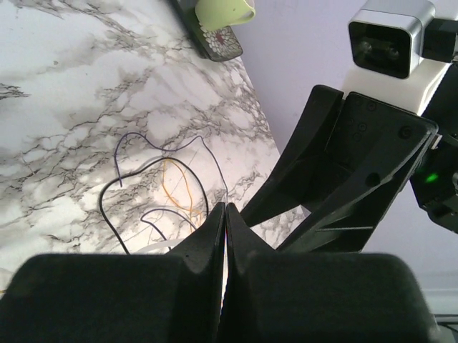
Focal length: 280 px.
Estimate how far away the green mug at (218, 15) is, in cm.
60.3
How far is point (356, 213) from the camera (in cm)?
19.1
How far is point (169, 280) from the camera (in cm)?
3.2
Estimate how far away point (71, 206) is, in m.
0.262
